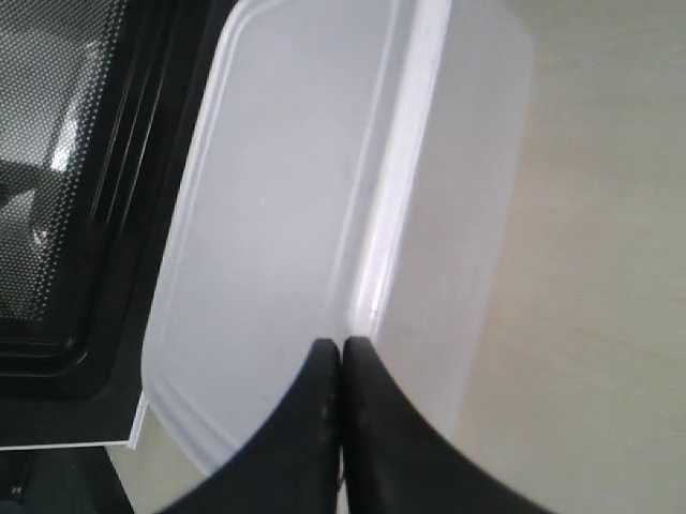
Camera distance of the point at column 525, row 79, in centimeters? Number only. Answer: 19.4
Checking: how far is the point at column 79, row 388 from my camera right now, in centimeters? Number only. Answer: 31.1
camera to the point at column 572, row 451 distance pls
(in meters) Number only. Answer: 0.153
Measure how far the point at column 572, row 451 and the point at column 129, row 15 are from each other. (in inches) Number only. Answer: 12.0
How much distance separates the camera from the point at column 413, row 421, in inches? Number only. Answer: 3.2
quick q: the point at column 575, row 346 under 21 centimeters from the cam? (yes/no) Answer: yes
